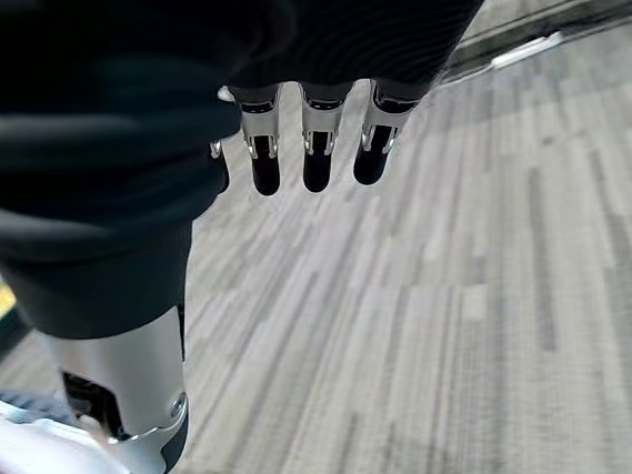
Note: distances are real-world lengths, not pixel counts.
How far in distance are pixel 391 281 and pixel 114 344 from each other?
0.72m

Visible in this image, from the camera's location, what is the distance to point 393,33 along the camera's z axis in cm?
7.8

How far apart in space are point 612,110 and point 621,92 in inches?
2.91

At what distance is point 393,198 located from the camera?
96.7 centimetres

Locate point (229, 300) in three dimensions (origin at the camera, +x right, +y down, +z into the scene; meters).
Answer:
(-0.245, 0.179, 0.975)

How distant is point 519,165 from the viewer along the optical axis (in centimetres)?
83.1

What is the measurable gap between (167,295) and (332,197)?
3.506 feet

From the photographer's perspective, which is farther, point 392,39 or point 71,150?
point 392,39

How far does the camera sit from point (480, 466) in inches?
17.71

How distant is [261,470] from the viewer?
575 millimetres

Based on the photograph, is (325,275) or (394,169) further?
(394,169)

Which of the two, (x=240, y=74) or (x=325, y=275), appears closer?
(x=240, y=74)

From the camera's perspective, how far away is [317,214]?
1.08 meters

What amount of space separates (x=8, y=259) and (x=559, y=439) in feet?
1.88

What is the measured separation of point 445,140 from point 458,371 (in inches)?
28.33

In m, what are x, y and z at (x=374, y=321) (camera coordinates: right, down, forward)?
(0.116, 0.167, 0.694)

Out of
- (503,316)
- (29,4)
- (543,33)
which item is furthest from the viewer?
(543,33)

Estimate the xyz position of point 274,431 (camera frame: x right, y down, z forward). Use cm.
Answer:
(-7.4, 34.7, 61.7)

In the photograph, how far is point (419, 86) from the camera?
10.3 centimetres

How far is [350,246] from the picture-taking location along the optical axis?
2.944 feet

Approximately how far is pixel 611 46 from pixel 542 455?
1.12 meters

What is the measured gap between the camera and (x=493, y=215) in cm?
75.5

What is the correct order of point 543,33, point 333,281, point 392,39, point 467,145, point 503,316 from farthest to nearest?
point 543,33
point 467,145
point 333,281
point 503,316
point 392,39
